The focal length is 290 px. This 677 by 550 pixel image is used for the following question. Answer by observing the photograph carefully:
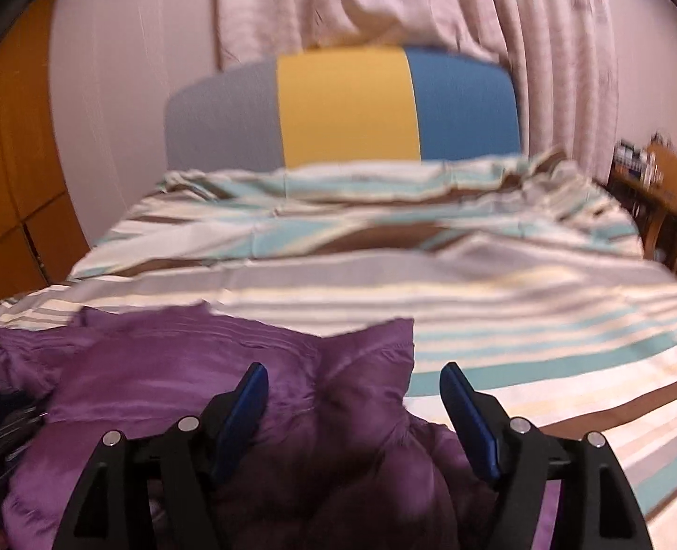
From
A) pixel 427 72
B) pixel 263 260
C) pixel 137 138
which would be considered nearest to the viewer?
pixel 263 260

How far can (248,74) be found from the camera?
67.1 centimetres

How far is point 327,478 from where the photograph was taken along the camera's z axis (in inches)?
3.78

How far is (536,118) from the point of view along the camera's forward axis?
0.737 meters

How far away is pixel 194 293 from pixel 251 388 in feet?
0.675

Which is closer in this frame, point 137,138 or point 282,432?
point 282,432

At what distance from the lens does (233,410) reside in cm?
7.9

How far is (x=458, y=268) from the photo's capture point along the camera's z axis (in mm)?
246

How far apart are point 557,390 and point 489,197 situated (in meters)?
0.612

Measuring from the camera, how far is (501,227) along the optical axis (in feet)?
1.348

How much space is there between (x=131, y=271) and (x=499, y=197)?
77.6 centimetres

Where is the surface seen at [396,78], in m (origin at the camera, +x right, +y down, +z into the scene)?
(0.156, -0.566, 0.676)

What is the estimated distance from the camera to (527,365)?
15.9cm

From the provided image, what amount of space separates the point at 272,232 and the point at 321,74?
22.99 inches

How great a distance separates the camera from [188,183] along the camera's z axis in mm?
689

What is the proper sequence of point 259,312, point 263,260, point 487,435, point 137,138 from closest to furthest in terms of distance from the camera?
point 487,435 < point 259,312 < point 263,260 < point 137,138

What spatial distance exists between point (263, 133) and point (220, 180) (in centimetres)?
17.4

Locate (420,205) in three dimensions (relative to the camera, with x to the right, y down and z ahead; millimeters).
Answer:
(193, -168, 657)

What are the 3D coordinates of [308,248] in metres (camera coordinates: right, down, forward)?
(-0.034, -0.031, 0.332)

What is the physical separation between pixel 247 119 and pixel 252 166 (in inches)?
5.52

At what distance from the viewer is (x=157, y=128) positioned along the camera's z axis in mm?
932

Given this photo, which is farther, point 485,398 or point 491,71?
point 491,71

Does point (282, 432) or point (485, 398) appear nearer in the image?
point (485, 398)
